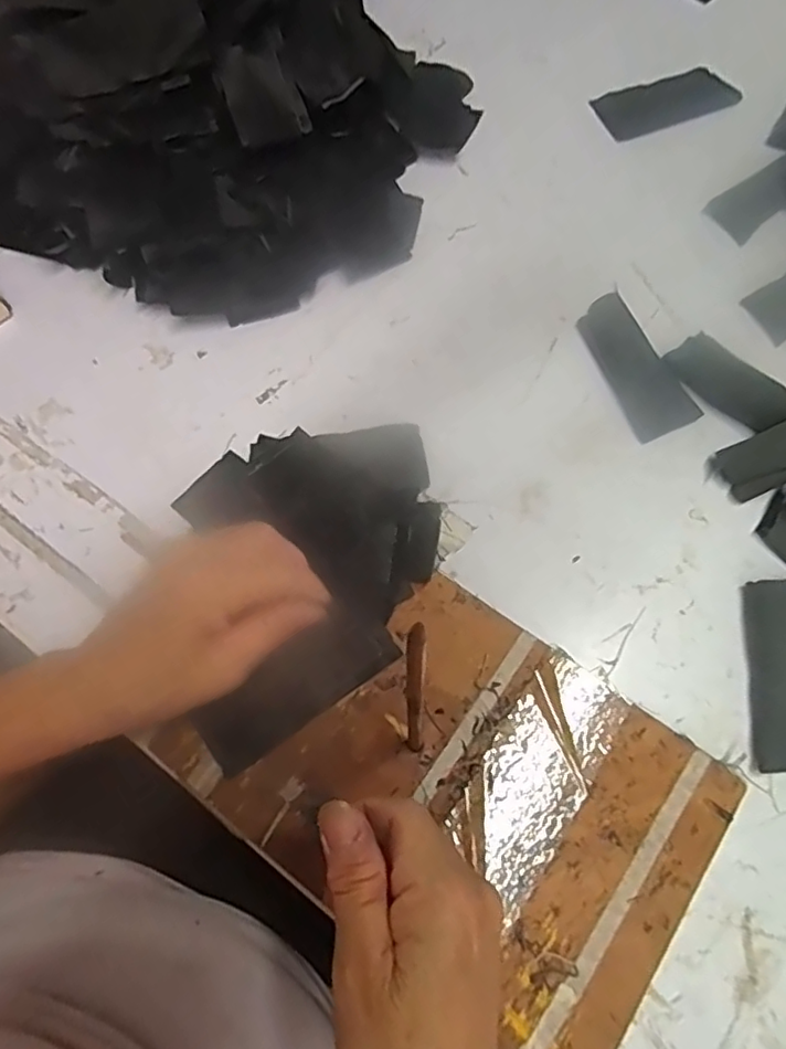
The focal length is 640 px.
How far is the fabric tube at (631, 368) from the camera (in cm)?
43.6
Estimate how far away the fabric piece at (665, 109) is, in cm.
54.6
